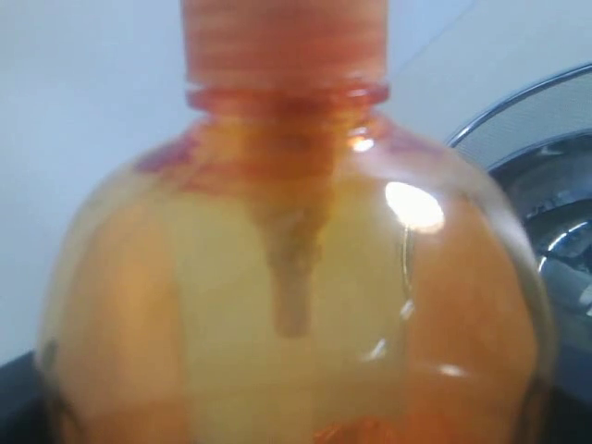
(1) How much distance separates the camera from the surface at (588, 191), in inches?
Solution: 9.6 in
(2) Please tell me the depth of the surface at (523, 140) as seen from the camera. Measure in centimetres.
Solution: 27.4 cm
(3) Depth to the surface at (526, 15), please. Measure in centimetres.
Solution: 53.9 cm
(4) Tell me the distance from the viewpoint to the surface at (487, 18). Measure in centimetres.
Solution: 58.5 cm
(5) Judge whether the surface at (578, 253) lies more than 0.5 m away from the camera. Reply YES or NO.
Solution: NO
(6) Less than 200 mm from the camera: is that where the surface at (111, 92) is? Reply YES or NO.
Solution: NO
